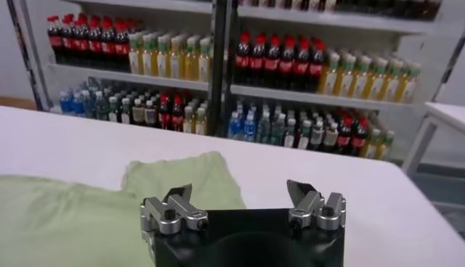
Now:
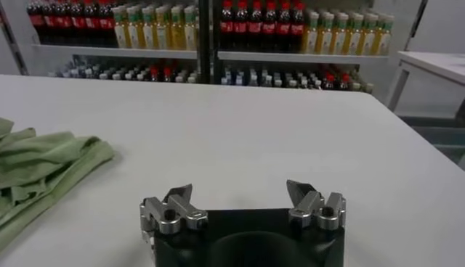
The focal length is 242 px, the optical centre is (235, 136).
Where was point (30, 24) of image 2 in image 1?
[48, 44]
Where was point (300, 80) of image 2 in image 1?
[315, 120]
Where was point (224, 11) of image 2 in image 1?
[241, 46]
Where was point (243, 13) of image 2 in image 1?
[260, 49]
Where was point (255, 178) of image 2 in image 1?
out of view
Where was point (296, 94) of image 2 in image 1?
[309, 159]
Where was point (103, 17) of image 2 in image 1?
[119, 43]
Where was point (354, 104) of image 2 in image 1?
[378, 180]
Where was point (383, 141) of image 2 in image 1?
[420, 253]
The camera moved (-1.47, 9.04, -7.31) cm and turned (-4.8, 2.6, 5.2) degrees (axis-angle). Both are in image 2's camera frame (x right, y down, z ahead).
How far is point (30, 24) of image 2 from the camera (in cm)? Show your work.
Match in image 1: (48, 44)
Lens distortion: small
Corrected for the turn = (48, 44) rotated by (4.8, -2.6, -5.2) degrees = (14, 35)
Shift in x = 14 − 30 = -16 px
Pixels from centre = 14 − 235 = -221 px
Depth = (focal length × move right − pixels from centre × move ahead) ÷ shift = (242 × (-1.47) − (-221) × (-7.31)) ÷ (-16) = (-355.74 − 1615.51) ÷ (-16) = -1971.25 ÷ (-16) = 123.2 cm
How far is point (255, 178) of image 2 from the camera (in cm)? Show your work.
Match in image 1: out of view, so can't triangulate
Depth by eye ≈ 30.9 cm
